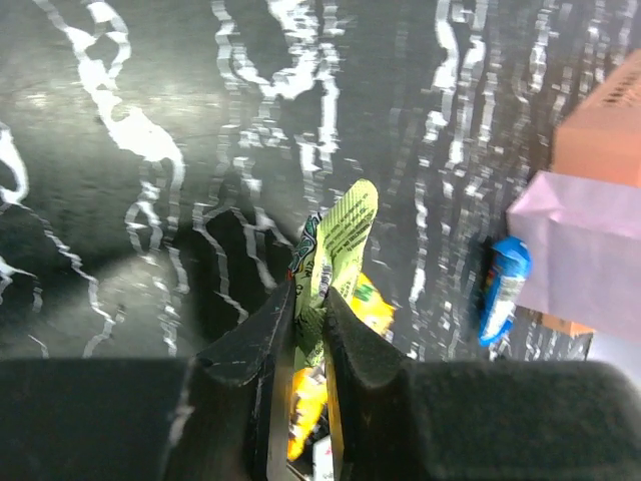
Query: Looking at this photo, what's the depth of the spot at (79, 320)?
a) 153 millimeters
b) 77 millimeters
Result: a) 153 millimeters
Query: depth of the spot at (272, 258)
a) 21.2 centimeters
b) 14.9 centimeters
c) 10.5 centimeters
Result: a) 21.2 centimeters
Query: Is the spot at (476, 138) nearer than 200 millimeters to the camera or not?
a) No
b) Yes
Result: a) No
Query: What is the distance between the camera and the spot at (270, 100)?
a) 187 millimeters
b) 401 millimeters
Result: a) 187 millimeters
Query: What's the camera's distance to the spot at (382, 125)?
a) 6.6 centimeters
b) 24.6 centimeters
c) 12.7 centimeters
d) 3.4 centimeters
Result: b) 24.6 centimeters
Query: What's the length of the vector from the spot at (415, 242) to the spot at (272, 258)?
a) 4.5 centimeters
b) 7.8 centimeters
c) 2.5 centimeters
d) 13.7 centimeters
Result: d) 13.7 centimeters
